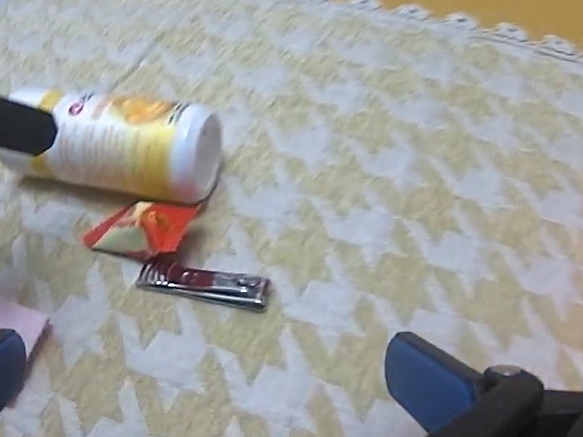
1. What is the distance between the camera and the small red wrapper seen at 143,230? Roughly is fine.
9 in from the camera.
